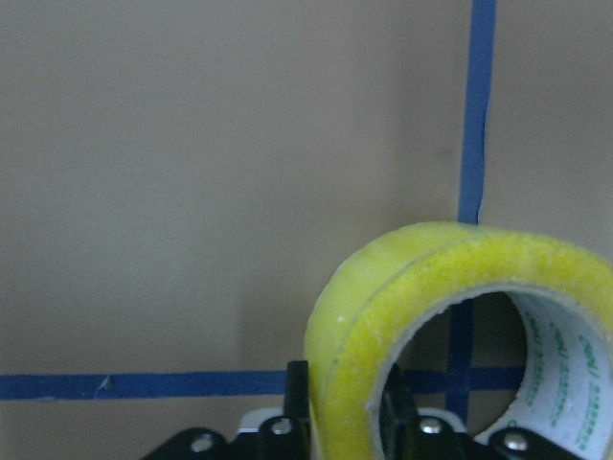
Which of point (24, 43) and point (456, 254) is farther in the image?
point (24, 43)

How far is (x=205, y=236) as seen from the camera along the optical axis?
183mm

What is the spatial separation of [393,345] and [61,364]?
137 mm

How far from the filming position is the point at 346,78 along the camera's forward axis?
0.594ft

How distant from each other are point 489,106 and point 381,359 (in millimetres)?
119

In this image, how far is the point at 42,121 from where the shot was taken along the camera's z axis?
17.7 centimetres

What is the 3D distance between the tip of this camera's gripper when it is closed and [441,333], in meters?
0.056

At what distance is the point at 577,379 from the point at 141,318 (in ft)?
0.558

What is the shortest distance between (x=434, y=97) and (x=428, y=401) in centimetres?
12.9

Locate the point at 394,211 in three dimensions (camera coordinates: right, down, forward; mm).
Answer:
(35, -8, 186)

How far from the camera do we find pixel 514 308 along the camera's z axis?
18.9 centimetres

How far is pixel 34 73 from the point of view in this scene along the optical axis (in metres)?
0.175

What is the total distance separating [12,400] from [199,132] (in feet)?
0.437

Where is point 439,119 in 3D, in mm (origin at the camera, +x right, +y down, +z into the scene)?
(54, -46, 185)

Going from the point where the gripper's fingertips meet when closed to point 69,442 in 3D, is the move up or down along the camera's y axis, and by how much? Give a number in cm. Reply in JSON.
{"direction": "down", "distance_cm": 3.0}

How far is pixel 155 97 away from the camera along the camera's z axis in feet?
0.585

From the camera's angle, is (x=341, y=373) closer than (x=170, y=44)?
Yes

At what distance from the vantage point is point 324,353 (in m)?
0.139

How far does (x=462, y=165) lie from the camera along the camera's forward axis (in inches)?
7.37

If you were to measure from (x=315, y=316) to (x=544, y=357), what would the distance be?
9.5 centimetres

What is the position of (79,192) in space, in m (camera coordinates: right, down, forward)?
(-0.094, -0.015, 0.179)

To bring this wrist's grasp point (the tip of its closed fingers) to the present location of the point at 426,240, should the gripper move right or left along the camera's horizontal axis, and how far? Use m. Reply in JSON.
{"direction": "right", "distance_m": 0.027}

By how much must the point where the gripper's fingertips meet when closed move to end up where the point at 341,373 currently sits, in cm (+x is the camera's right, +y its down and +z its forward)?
(-0.3, -1.7, -3.3)

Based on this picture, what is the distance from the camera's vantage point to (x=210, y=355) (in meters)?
0.185

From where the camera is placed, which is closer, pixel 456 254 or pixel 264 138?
pixel 456 254
